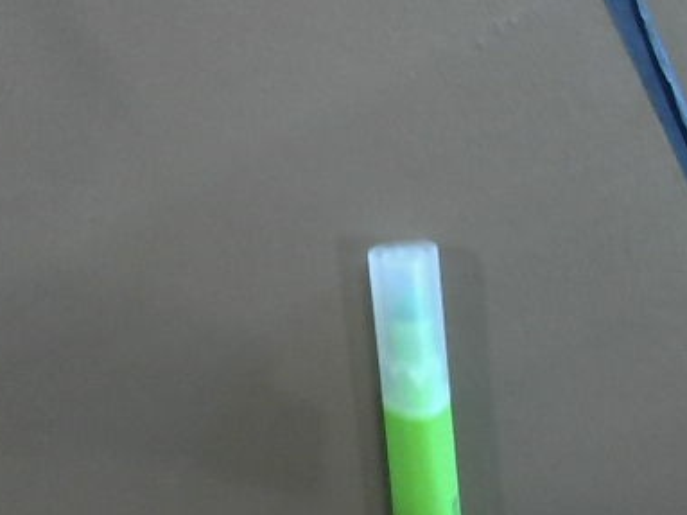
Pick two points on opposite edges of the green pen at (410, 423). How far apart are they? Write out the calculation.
Physical size ≈ 1.5 cm
Endpoints: (384, 426), (450, 420)
Apparent size = √((450 - 384)² + (426 - 420)²) = 66 px
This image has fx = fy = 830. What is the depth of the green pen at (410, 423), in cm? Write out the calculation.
Distance = focal length · physical size / apparent size = 830 · 1.5 / 66 = 18.9 cm
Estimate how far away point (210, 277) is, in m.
0.194
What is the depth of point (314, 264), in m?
0.194
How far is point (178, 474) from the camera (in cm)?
20.2
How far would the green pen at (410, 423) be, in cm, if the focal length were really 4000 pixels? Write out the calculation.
Distance = focal length · physical size / apparent size = 4000 · 1.5 / 66 = 90.9 cm
